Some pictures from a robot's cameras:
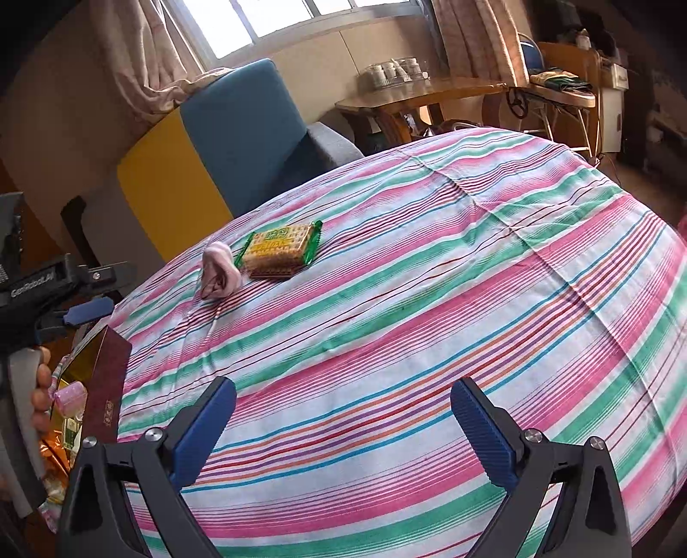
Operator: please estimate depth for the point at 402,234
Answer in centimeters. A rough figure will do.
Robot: Roughly 24 cm
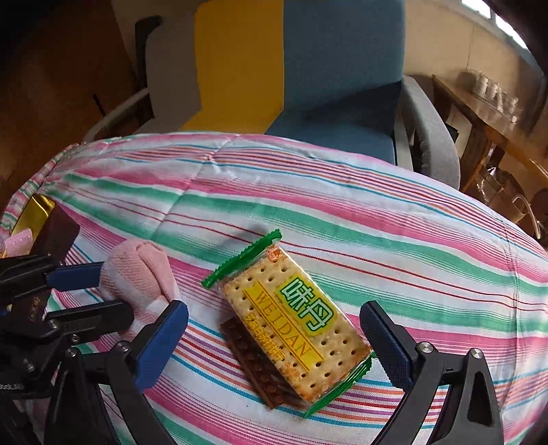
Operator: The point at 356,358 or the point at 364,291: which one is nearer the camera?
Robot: The point at 356,358
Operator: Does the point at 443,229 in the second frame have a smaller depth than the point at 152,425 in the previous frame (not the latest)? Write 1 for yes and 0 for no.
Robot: 1
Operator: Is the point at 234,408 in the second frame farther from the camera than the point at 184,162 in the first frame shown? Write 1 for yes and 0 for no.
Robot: 0
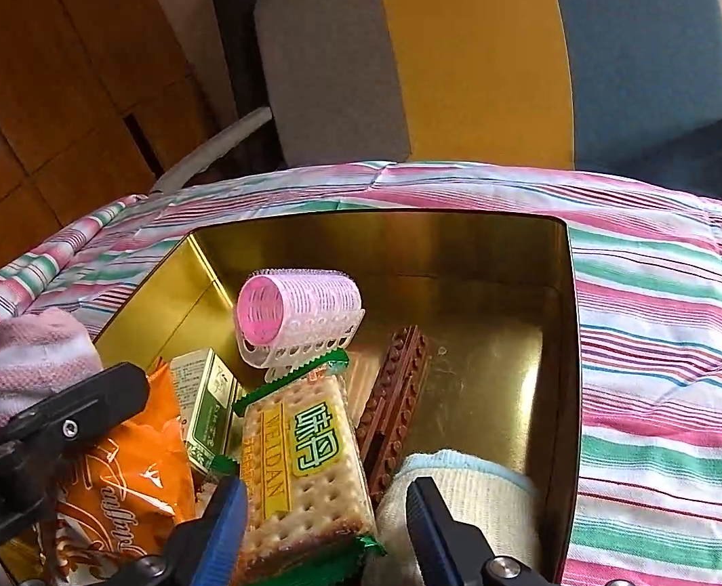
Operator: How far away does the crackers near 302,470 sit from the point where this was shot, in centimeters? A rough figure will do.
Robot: Roughly 13 cm
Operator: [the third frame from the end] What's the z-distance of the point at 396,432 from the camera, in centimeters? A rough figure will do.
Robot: Roughly 13 cm
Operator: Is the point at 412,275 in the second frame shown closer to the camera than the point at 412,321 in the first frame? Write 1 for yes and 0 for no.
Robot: 1
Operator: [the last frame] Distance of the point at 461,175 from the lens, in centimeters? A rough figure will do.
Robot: Roughly 38 cm
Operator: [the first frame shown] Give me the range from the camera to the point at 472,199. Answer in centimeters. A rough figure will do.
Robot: Roughly 23 cm
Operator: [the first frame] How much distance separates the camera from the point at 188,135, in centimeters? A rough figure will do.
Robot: Roughly 68 cm
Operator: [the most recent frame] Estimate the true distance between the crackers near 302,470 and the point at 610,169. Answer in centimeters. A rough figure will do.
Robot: Roughly 88 cm
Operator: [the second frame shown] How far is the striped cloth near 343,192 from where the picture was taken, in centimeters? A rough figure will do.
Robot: Roughly 17 cm
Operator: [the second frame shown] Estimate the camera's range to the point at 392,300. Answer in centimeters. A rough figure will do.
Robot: Roughly 12 cm
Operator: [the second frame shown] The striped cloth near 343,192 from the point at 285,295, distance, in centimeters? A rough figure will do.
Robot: Roughly 10 cm
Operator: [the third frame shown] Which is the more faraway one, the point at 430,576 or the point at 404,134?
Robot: The point at 404,134
